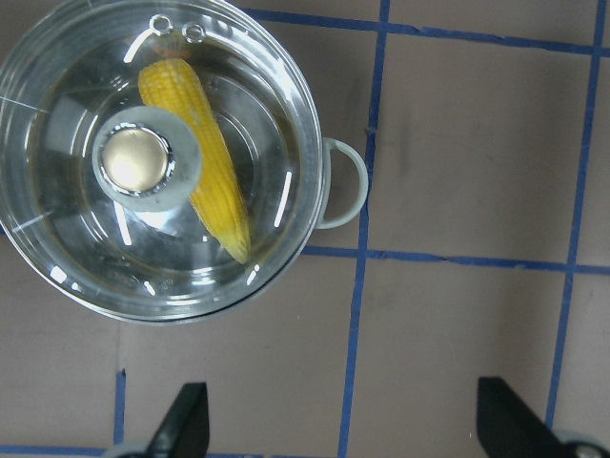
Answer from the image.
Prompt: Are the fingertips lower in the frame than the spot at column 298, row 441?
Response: no

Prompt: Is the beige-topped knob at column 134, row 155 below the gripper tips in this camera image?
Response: no

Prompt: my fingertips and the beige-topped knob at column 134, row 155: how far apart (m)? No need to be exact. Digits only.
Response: 0.19

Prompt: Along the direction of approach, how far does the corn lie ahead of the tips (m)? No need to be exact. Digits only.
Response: 0.21

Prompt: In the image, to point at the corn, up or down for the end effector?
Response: up

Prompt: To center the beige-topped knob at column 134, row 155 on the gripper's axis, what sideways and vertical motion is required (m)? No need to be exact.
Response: left by 0.12, then up by 0.09

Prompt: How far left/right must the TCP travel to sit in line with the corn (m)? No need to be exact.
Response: left by 0.13

